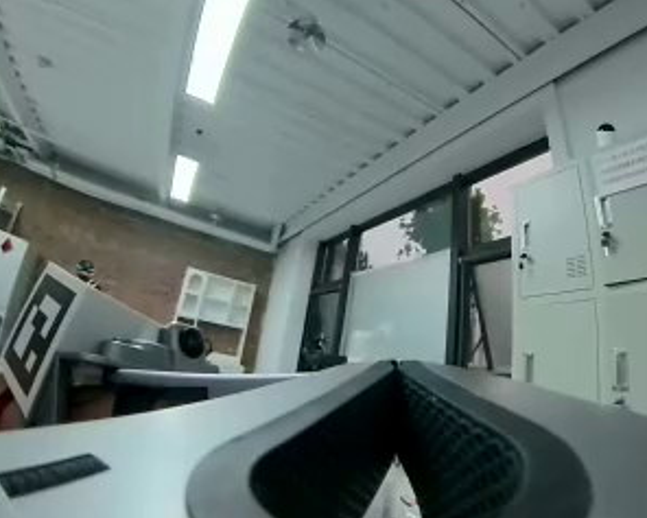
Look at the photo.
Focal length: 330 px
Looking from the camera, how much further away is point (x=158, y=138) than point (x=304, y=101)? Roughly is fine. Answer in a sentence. Point (x=158, y=138) is 0.6 m farther back.
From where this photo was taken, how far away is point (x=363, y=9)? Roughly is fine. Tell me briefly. Estimated at 1.5 m.
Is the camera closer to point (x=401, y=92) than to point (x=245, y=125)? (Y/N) Y
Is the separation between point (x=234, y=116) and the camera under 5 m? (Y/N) Y
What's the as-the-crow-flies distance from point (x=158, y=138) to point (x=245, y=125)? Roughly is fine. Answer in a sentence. I get 0.9 m.
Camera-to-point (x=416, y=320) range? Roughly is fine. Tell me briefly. Maybe 2.5 m.
